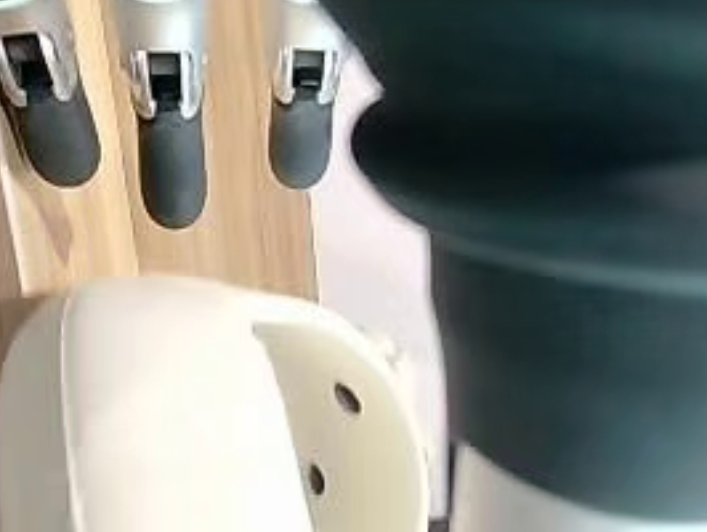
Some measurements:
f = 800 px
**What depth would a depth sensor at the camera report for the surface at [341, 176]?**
Approximately 38.6 centimetres

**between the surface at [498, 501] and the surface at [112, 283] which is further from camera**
The surface at [112, 283]

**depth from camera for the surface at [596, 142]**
Approximately 5.2 centimetres

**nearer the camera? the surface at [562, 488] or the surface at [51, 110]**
The surface at [562, 488]

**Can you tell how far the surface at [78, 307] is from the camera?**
Approximately 11.2 centimetres

